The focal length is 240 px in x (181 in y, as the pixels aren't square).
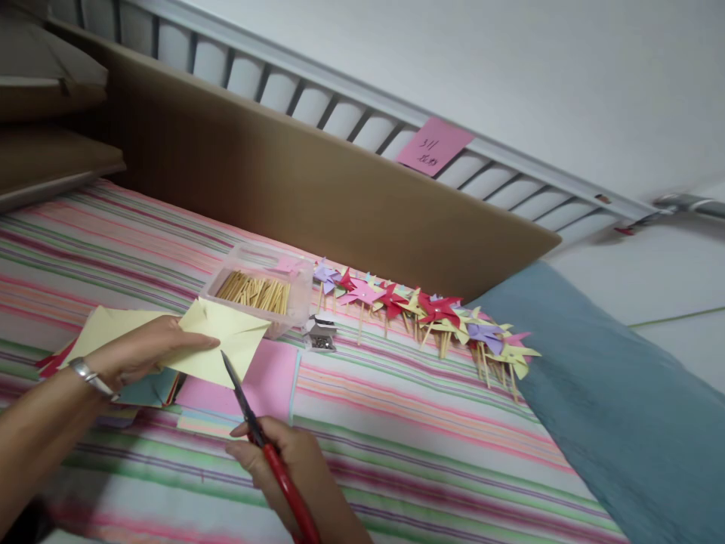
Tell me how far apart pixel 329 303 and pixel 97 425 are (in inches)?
17.93

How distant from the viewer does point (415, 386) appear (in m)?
0.521

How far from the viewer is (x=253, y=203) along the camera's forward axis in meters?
0.695

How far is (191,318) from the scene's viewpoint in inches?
8.61

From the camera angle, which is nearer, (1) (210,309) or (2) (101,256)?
(1) (210,309)

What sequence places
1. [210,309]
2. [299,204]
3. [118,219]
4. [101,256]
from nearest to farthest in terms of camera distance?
[210,309], [101,256], [118,219], [299,204]

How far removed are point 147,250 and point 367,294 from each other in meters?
0.518

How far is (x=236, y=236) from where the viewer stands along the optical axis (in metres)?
0.587

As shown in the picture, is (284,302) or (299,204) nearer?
(284,302)

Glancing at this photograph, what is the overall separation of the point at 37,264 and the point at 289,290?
0.446 metres

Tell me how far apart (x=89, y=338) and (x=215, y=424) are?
204 millimetres

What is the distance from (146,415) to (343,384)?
295 millimetres

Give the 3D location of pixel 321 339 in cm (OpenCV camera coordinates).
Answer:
(-8.0, 17.5, 46.8)

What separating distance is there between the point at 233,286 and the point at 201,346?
22.5 centimetres

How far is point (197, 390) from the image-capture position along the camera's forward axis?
0.249 meters

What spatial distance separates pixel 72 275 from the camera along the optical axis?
0.832ft

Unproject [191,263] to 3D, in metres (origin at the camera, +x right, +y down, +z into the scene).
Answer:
(-0.351, -0.022, 0.415)

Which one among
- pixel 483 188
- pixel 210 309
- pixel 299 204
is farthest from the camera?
pixel 483 188

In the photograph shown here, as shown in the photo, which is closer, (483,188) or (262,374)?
(262,374)

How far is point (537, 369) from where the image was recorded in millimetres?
780

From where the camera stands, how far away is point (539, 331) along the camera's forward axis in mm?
846

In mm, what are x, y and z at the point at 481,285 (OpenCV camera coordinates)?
(375, 62, 1001)

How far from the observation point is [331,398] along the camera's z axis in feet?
1.245
